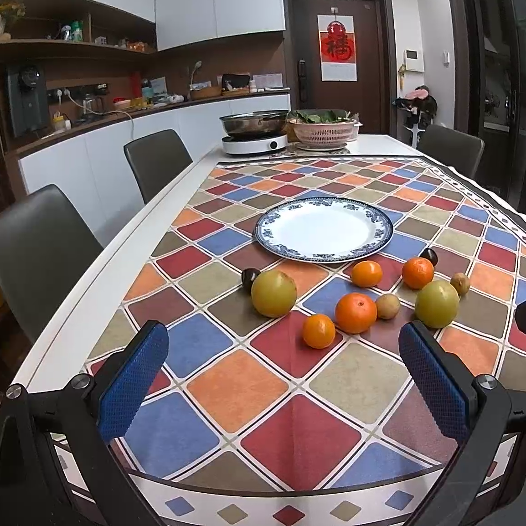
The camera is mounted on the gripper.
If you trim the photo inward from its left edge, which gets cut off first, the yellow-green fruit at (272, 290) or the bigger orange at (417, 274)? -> the yellow-green fruit
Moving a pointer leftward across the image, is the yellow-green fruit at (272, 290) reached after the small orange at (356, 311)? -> yes
